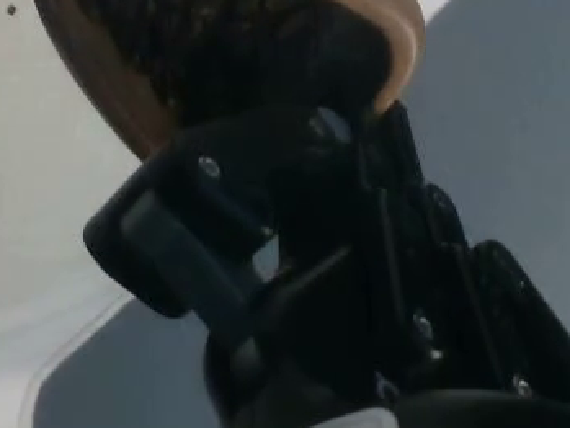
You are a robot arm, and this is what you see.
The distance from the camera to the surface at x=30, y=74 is 465 millimeters.
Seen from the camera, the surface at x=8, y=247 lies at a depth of 586 millimeters.
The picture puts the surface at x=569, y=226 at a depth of 1199 millimeters.
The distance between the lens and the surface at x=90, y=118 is 530 millimeters.
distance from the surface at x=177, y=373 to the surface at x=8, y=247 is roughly 783 millimeters
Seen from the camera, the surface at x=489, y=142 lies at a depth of 1217 millimeters.
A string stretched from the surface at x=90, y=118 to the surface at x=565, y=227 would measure 801 millimeters.
